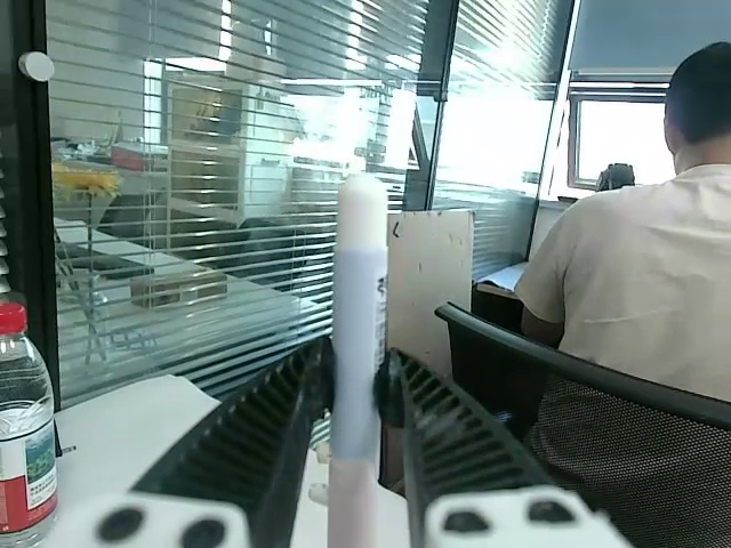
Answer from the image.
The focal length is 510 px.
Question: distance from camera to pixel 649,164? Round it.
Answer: Its depth is about 217 cm.

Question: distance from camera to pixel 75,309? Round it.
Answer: Its depth is about 72 cm.

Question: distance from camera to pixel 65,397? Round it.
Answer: Its depth is about 73 cm.

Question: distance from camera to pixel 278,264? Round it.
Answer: Its depth is about 104 cm.

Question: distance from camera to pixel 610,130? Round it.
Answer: Its depth is about 223 cm.

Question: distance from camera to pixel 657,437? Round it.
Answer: Its depth is about 66 cm.

